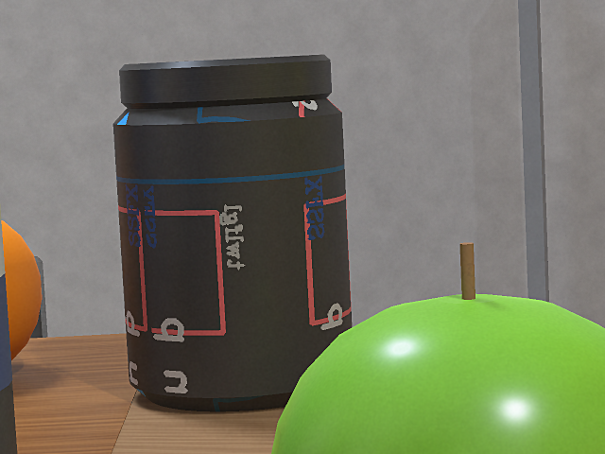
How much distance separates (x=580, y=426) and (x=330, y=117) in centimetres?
27.7

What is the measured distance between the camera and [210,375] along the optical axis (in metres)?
0.514

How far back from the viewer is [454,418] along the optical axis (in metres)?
0.258

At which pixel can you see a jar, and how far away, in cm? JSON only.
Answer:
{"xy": [231, 228], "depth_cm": 50.8}

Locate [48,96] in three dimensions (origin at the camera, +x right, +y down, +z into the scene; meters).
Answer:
(-0.617, -0.318, 3.824)

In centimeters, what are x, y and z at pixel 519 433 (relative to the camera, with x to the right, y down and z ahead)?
(3.5, 3.4, 25.6)

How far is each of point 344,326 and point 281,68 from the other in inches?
3.61

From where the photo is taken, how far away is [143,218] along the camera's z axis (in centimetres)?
52.0

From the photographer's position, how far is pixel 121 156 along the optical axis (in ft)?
1.731

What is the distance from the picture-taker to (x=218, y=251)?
1.669 feet

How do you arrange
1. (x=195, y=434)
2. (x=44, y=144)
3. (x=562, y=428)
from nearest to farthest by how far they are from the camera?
(x=562, y=428)
(x=195, y=434)
(x=44, y=144)

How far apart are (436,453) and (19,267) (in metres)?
0.348

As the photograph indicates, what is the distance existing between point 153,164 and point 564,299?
3780 mm

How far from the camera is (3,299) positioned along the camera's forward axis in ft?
1.249

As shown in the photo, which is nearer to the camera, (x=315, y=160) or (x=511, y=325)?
(x=511, y=325)

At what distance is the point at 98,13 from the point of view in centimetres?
383.5

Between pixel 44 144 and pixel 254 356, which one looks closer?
pixel 254 356

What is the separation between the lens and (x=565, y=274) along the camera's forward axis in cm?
420.5
